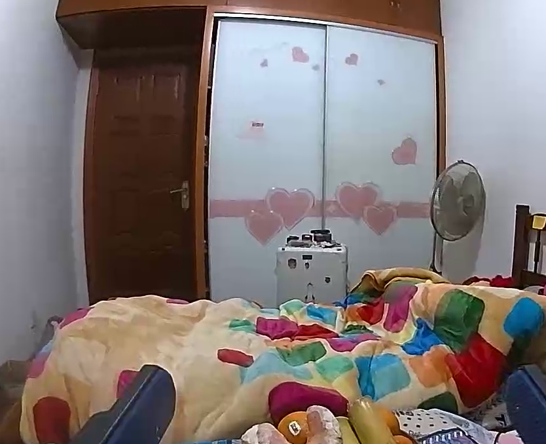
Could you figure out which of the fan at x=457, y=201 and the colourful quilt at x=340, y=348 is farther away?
Of the fan at x=457, y=201 and the colourful quilt at x=340, y=348, the more remote from the camera is the fan.

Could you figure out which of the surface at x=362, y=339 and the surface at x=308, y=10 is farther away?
Of the surface at x=362, y=339 and the surface at x=308, y=10, the more remote from the camera is the surface at x=308, y=10.

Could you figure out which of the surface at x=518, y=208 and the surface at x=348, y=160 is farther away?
Of the surface at x=518, y=208 and the surface at x=348, y=160, the more remote from the camera is the surface at x=348, y=160.

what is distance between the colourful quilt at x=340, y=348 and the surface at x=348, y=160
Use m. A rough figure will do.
The straight-line distance between the colourful quilt at x=340, y=348 and the surface at x=348, y=160 is 1.7m.

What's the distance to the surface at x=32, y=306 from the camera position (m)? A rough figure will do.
From the lens, the surface at x=32, y=306 is about 2.0m away.

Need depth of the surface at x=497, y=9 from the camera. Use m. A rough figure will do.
The range from the camera to the surface at x=497, y=9 is 1.8m.

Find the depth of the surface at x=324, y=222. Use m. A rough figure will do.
The surface at x=324, y=222 appears at a camera distance of 2.4m.

